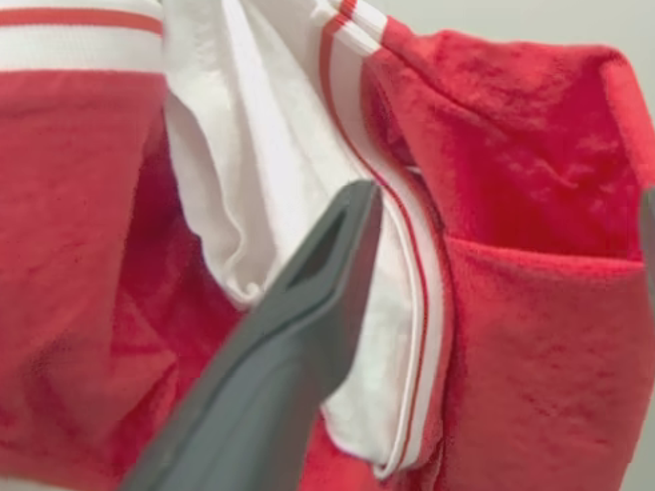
Point 539,423 and point 10,256 differ in depth, and the closer of them is point 10,256.
Of point 144,6 and the red cloth at pixel 520,362, nearest the camera position is point 144,6.
From where the picture was taken, point 54,212 is about 14.7 cm away.
